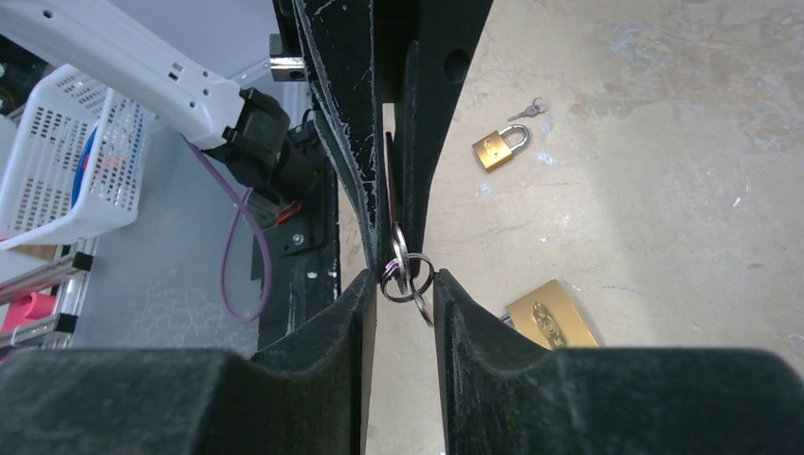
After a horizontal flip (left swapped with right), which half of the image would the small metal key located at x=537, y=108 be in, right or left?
Left.
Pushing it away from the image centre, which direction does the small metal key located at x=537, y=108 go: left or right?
Right.
